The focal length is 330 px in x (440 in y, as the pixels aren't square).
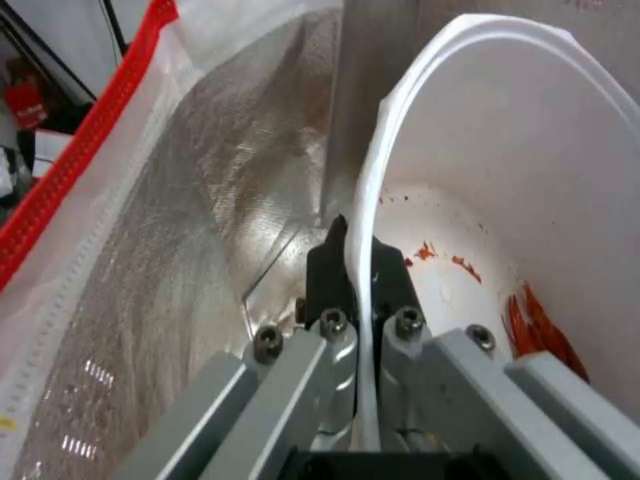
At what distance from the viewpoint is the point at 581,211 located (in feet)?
0.668

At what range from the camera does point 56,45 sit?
6.992 feet

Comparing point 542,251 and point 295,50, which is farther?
point 542,251

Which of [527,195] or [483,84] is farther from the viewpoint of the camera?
[527,195]

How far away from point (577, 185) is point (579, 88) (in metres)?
0.047

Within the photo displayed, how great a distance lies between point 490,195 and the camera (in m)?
0.226

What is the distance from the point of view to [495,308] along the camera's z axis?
0.733ft

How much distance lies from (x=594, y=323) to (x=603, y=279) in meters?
0.022

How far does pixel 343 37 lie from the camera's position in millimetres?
196

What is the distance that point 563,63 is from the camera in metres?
0.172

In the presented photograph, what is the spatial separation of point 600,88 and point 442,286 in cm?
12.0

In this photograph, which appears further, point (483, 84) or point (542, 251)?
point (542, 251)

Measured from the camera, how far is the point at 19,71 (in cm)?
203.3

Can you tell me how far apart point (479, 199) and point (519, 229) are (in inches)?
1.26

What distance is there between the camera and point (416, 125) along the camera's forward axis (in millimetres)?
188

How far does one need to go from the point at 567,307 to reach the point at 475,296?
2.33 inches

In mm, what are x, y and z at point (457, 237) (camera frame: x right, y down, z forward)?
(97, -3, 228)

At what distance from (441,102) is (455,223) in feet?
0.245

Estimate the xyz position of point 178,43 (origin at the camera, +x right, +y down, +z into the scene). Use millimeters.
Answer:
(-63, -67, 143)

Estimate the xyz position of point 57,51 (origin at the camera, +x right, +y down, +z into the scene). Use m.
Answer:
(-1.769, -0.964, 2.148)

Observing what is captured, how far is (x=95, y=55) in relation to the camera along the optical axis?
2281mm
